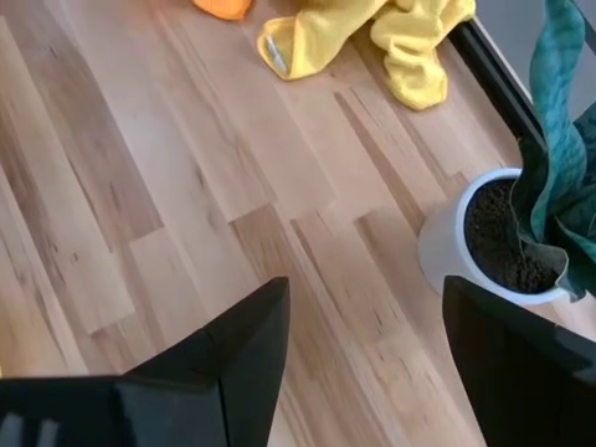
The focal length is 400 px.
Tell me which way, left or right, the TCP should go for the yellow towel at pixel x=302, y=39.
left

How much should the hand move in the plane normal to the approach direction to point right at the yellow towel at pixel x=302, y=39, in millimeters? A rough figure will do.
left: 39 millimetres, up: 85 millimetres

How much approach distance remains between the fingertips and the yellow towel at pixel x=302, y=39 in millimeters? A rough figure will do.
295 millimetres

